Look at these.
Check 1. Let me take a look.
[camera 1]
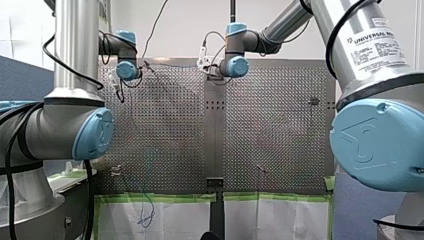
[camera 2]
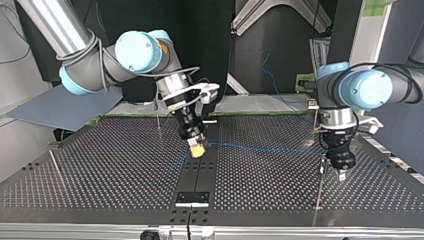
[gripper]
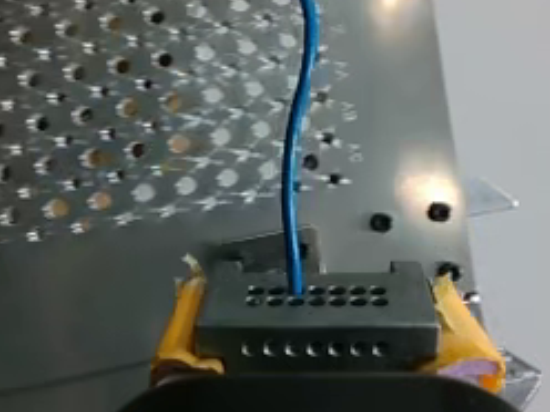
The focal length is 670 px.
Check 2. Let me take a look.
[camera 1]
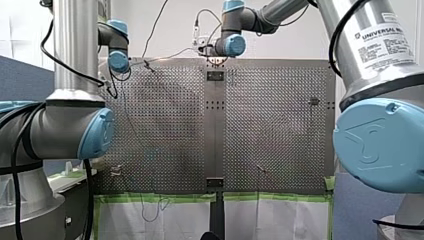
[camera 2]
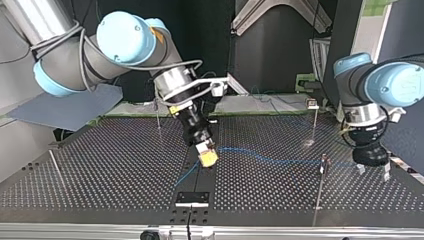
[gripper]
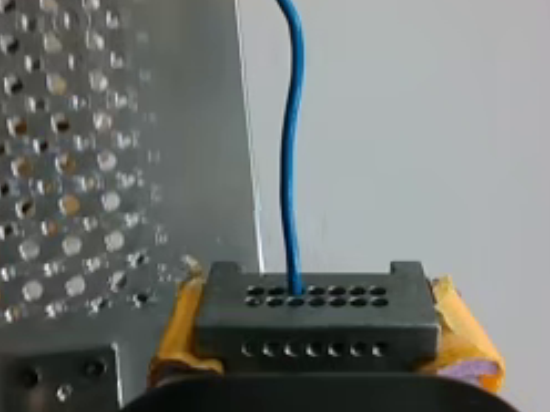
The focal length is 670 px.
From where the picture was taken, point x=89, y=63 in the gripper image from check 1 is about 0.313 m away.
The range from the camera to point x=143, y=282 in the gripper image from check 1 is 0.318 m.
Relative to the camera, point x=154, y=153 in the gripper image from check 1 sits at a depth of 0.316 m.
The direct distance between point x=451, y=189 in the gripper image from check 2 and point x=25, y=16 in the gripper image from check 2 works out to 0.242 m.
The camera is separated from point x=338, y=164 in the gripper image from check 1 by 0.323 m.
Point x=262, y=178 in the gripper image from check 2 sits 0.361 m from the camera.
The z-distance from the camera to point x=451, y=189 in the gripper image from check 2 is 0.377 m.
